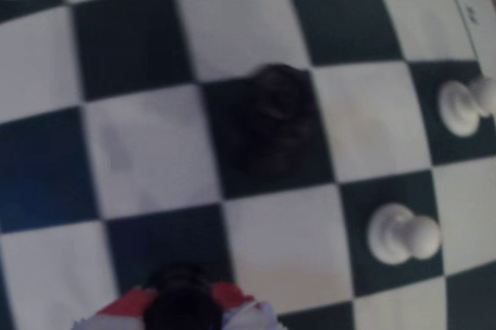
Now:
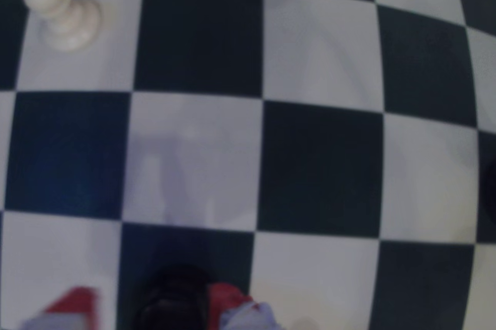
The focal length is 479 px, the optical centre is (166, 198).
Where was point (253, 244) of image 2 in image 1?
out of view
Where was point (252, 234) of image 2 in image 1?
out of view
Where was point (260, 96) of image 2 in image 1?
out of view
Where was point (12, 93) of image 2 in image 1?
out of view
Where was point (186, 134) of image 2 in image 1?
out of view
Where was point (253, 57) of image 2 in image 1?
out of view
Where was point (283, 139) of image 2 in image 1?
[3, 150]
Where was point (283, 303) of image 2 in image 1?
[34, 286]
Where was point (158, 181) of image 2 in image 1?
out of view
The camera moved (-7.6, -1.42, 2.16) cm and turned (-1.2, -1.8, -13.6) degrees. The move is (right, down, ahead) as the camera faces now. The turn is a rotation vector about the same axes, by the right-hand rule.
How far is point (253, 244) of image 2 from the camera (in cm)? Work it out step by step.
Match in image 1: out of view, so can't triangulate
Estimated depth ≈ 12.9 cm
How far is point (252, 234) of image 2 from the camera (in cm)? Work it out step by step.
Match in image 1: out of view, so can't triangulate
Estimated depth ≈ 12.9 cm
